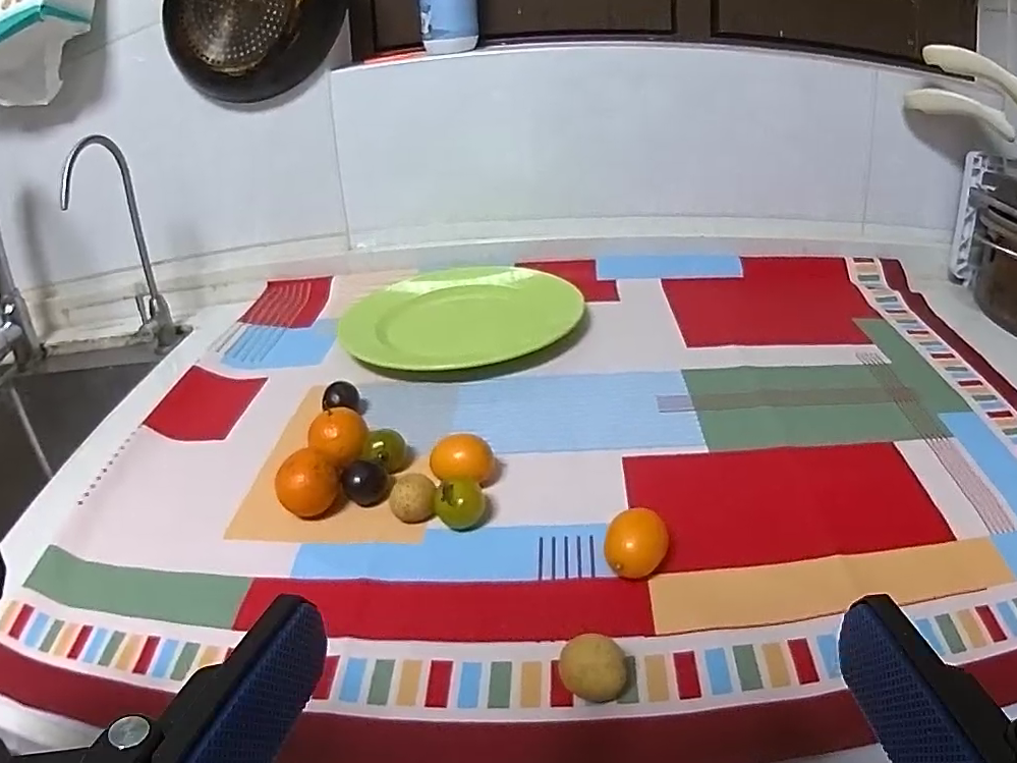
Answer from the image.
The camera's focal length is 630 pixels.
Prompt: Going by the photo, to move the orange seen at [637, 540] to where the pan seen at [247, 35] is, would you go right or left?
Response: Left

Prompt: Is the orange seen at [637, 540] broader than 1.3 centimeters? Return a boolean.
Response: True

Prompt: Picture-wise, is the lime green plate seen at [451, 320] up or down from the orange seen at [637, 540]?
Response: Up

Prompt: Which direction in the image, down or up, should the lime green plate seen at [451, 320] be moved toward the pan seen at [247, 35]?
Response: Up

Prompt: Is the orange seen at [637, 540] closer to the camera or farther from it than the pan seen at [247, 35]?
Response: Closer

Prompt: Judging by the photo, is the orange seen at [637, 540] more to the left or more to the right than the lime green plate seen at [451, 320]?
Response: Right

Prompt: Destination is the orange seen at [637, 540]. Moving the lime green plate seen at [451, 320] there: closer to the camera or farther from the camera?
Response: Closer

